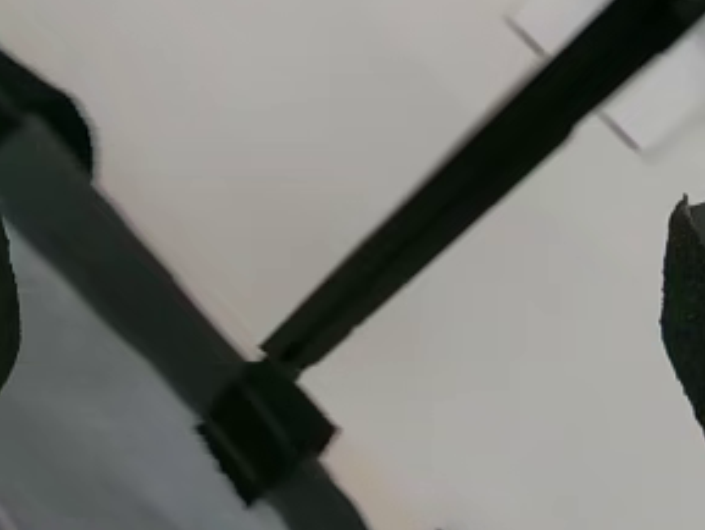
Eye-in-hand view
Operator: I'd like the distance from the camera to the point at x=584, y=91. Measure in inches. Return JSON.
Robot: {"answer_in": 19.6}
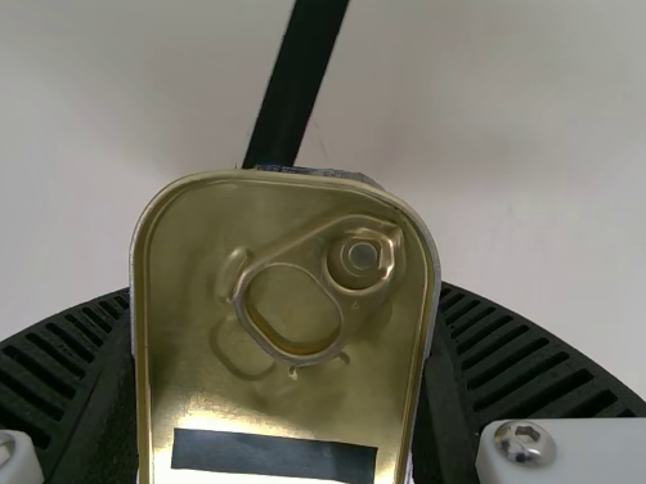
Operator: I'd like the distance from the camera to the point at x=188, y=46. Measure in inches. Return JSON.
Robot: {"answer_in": 7.3}
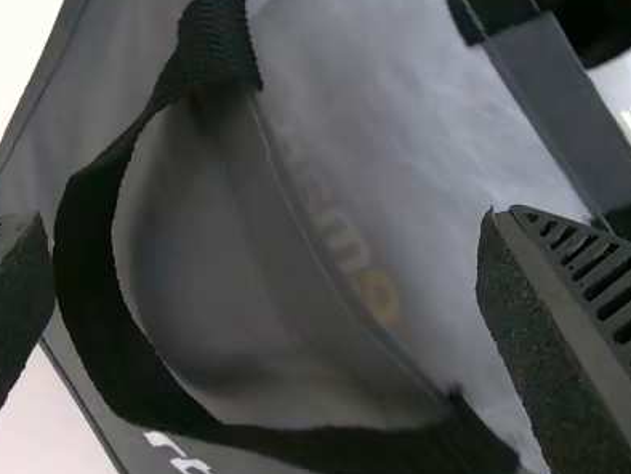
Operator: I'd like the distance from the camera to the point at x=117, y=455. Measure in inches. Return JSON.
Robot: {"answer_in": 18.6}
